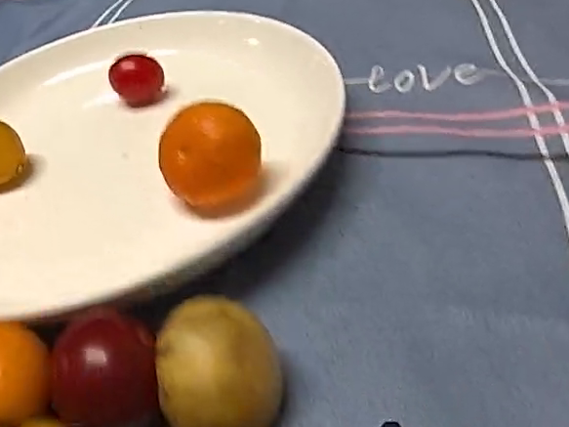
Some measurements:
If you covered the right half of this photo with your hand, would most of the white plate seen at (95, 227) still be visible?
Yes
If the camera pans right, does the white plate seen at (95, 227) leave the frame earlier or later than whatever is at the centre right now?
Earlier
